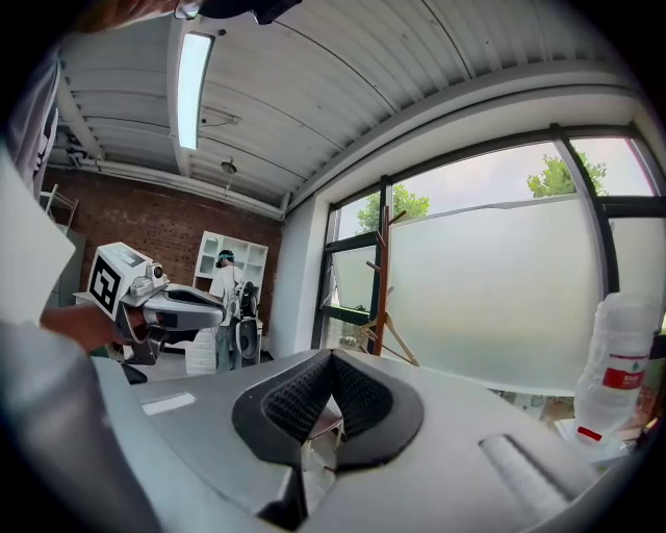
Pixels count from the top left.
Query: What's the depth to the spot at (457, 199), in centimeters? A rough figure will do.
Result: Roughly 103 cm from the viewpoint.
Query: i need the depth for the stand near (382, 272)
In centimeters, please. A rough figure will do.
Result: Depth: 66 cm.
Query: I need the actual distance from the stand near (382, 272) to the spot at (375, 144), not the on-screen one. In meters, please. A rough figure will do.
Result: About 1.35 m apart.
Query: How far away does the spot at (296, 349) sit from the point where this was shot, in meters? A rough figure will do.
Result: It's about 1.85 m away.
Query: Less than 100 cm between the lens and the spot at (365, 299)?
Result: no
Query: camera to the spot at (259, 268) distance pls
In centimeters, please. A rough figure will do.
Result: Somewhere near 244 cm.
